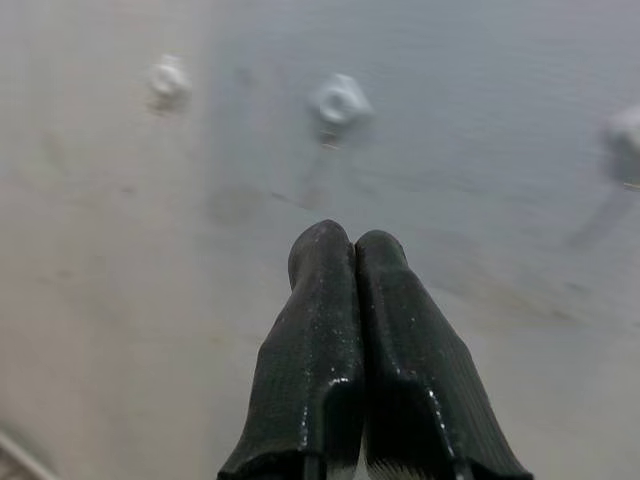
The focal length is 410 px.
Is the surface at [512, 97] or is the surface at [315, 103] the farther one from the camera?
the surface at [315, 103]

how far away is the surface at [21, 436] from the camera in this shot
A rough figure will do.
920 mm

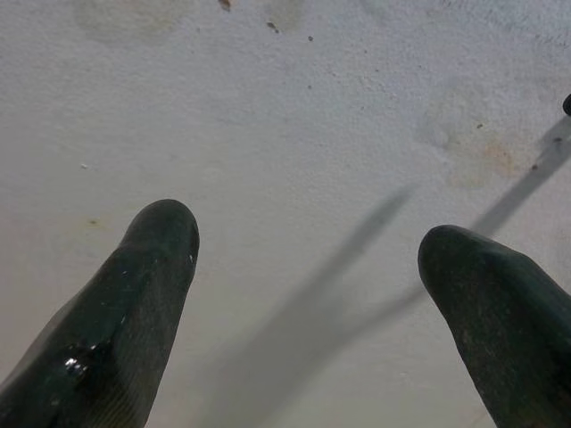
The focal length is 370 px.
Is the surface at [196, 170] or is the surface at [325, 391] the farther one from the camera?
the surface at [325, 391]

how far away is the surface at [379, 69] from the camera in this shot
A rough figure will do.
249 mm

